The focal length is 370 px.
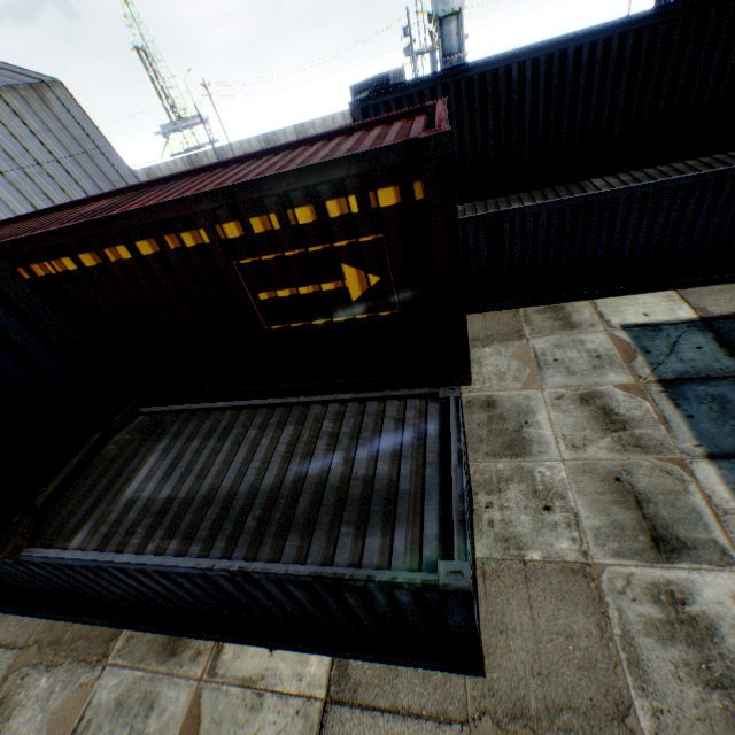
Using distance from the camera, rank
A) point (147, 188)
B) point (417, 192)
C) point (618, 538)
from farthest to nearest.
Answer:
1. point (147, 188)
2. point (618, 538)
3. point (417, 192)

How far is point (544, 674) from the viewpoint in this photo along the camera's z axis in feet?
15.9

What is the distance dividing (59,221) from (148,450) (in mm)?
3937

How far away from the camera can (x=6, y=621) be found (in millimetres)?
7285

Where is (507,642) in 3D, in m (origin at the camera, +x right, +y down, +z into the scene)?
(1.97, 3.89, 5.20)

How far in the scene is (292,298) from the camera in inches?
181

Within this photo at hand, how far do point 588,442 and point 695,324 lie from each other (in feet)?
15.6

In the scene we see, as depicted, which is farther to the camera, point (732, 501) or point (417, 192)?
point (732, 501)

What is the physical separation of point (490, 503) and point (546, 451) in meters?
1.61

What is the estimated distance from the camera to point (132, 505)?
4.96m

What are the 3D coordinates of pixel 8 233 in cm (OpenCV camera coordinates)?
(-606, -226, 621)

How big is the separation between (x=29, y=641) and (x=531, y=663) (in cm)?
882

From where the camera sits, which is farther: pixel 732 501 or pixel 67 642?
pixel 67 642

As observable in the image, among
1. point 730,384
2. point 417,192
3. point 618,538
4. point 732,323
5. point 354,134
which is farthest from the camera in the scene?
point 732,323

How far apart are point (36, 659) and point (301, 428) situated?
22.1ft

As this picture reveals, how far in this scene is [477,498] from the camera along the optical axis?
6910mm

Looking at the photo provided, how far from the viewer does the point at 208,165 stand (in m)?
6.02

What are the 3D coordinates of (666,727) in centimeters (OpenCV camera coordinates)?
(347, 418, 427)

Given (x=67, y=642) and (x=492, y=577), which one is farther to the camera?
(x=67, y=642)

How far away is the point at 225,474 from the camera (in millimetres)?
4984

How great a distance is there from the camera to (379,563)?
3623 mm

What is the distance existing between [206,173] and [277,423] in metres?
4.22

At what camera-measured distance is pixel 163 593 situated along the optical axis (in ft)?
16.0
